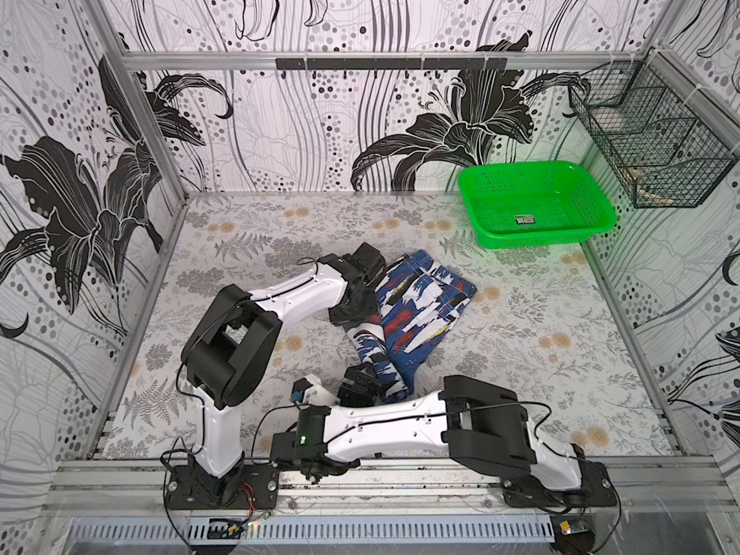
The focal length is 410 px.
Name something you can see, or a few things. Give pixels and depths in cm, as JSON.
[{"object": "black bar on rail", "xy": [296, 63], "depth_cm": 93.1}, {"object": "black wire basket", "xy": [658, 134], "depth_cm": 90.5}, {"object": "green plastic basket", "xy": [510, 205], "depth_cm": 120.2}, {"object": "white slotted cable duct", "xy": [523, 525], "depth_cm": 71.8}]
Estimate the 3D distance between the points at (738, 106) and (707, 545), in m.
0.764
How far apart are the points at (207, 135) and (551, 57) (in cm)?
88.0
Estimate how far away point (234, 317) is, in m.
0.556
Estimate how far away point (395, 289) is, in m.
0.987
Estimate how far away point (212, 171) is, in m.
1.208
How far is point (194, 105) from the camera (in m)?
1.043
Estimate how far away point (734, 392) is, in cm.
73.8
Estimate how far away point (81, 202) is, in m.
0.830
